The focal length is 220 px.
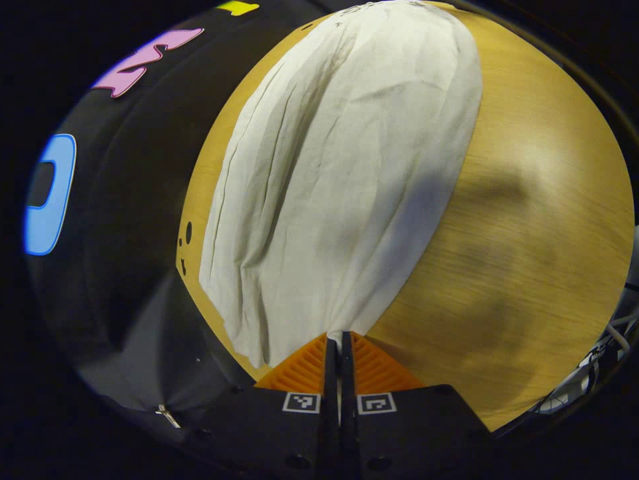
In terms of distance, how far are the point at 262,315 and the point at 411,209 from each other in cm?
17.5

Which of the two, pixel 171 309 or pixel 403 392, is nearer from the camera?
pixel 403 392

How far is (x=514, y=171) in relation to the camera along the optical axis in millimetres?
76

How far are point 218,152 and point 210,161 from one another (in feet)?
0.154

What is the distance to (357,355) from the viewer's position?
10.7 cm

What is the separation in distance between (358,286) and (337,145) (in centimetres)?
12.2

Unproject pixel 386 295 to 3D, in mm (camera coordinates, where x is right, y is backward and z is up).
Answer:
(42, -127, -40)

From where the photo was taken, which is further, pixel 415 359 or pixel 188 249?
pixel 188 249

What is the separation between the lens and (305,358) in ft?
0.353

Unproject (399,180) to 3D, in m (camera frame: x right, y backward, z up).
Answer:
(0.048, -0.118, 0.041)

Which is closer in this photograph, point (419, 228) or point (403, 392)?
point (403, 392)

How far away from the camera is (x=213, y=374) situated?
0.449m

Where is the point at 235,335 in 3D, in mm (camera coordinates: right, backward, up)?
(-101, -212, -123)

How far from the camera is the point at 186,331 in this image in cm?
48.6

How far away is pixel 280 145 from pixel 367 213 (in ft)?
0.345

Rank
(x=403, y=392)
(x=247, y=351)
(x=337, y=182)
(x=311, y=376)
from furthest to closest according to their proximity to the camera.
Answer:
1. (x=247, y=351)
2. (x=337, y=182)
3. (x=311, y=376)
4. (x=403, y=392)

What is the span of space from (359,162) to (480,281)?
119mm

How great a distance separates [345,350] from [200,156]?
61.9 cm

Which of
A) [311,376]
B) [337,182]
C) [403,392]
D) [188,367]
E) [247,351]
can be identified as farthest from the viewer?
[188,367]

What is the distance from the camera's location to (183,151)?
0.460m

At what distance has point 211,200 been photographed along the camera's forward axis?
348 millimetres

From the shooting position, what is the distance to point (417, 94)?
4.21 inches

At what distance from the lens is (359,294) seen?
0.131 m
